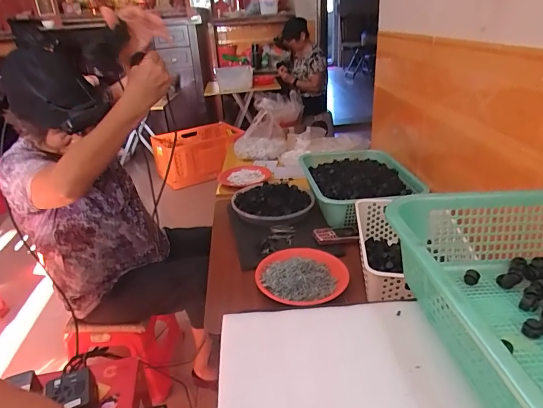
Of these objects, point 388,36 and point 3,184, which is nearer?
point 3,184

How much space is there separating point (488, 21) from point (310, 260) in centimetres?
60.2

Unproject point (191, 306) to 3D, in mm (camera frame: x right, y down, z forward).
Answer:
(-220, 283, 1084)

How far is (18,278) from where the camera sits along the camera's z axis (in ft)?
5.92

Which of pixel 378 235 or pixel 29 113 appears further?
pixel 378 235

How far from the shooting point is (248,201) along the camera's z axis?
109.3 cm

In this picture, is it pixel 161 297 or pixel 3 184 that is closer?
pixel 3 184

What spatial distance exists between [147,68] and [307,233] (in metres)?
0.55

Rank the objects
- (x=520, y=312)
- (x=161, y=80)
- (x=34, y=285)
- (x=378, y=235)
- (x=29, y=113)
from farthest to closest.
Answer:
(x=34, y=285) → (x=378, y=235) → (x=29, y=113) → (x=161, y=80) → (x=520, y=312)

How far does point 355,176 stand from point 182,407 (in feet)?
2.70

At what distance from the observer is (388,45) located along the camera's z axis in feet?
4.63

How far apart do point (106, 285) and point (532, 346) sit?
95.4 cm

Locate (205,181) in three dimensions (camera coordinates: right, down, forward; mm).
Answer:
(-460, -158, 2727)

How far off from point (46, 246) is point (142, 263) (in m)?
0.24

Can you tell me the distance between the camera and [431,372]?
37.5cm

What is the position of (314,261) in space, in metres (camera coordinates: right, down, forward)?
(0.097, 0.128, 0.883)

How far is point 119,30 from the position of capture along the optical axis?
79.0cm

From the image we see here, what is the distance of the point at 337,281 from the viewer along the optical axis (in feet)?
2.75

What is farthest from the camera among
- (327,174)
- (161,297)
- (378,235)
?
(327,174)

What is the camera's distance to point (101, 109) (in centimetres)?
79.7

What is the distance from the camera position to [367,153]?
1.35 metres

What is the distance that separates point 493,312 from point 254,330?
0.27 meters

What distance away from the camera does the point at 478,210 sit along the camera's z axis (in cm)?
50.4
